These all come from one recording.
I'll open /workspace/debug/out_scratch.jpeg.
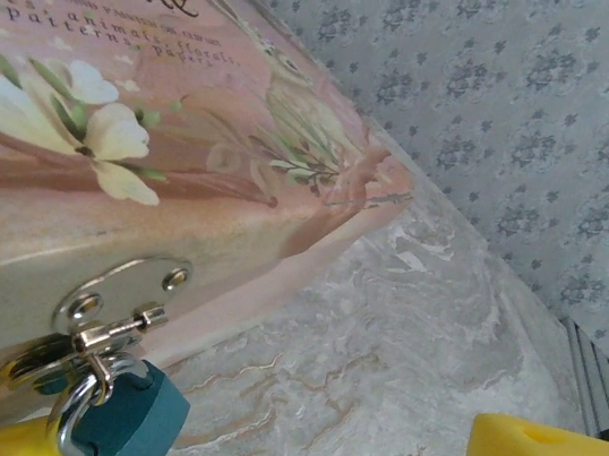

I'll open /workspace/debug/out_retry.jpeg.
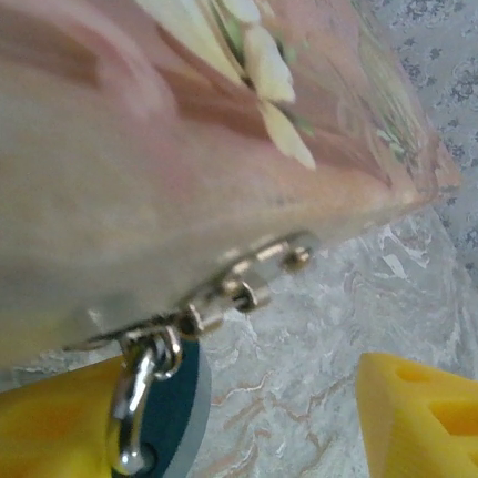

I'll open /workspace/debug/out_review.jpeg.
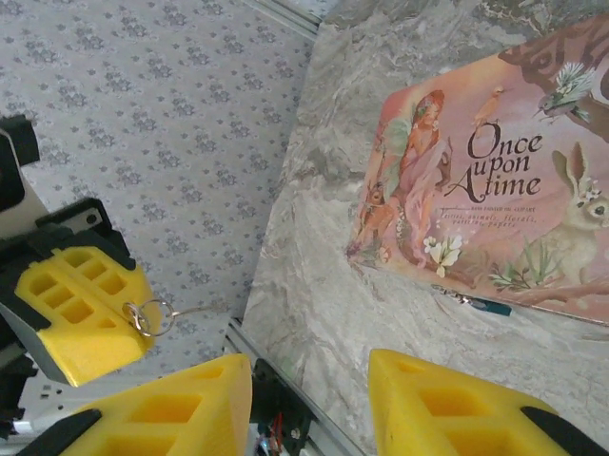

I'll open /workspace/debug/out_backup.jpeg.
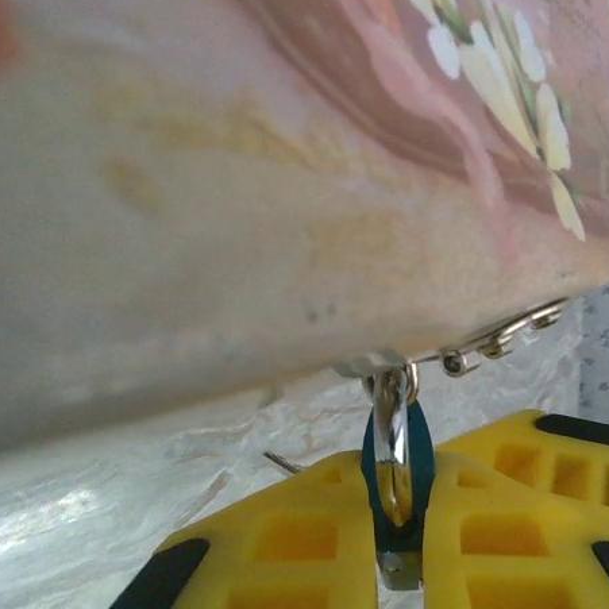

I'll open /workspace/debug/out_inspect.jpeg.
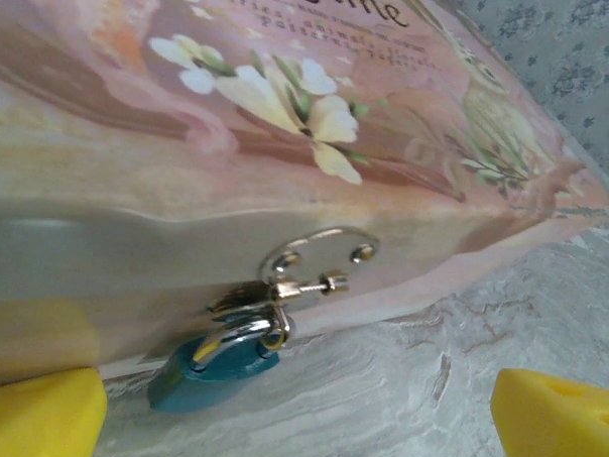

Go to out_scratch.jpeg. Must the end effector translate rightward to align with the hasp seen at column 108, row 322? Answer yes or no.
No
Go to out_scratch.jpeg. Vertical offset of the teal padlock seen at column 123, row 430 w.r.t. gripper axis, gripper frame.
10 millimeters up
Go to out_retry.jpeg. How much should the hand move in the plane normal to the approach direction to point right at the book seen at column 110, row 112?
17 millimeters left, 60 millimeters up
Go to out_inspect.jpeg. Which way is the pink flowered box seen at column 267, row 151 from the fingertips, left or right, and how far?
4 millimeters left
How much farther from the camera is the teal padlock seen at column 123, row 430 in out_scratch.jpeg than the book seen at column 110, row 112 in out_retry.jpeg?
29 millimeters
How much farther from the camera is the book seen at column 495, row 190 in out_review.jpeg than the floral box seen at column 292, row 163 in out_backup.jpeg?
198 millimeters
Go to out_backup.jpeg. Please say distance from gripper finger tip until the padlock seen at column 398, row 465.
About 20 millimeters
